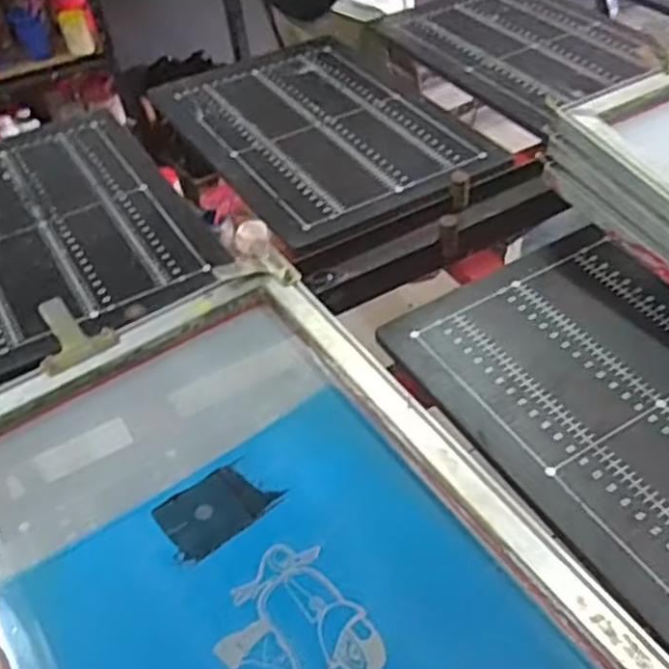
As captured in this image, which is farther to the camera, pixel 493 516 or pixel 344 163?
pixel 344 163

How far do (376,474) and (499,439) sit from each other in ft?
0.537

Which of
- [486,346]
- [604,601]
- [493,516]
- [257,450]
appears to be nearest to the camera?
[604,601]

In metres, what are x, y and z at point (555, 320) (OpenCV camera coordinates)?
(0.279, -0.017, 0.915)

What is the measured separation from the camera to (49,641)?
24.94 inches

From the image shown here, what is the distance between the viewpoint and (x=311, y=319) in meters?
0.837

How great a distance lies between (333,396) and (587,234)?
485 millimetres

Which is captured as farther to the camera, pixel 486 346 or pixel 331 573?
pixel 486 346

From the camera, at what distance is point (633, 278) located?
0.962 meters

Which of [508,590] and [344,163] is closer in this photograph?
[508,590]

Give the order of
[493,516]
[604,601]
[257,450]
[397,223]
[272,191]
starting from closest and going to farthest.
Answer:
[604,601] < [493,516] < [257,450] < [397,223] < [272,191]

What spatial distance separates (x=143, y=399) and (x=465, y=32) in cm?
116.5

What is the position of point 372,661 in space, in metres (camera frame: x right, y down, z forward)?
(0.032, 0.276, 0.603)

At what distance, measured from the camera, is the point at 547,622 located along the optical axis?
611 mm

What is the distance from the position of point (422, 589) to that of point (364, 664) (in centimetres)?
8.2

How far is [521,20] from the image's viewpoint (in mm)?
1611

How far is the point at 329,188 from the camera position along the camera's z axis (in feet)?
3.929

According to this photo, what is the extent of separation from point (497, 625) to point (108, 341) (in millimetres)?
503

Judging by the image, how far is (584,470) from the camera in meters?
0.746

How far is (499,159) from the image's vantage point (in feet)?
3.989

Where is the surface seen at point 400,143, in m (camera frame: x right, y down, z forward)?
(0.116, -0.324, 1.290)

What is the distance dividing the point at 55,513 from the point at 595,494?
55.8 centimetres

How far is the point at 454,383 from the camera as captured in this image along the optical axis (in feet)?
2.825
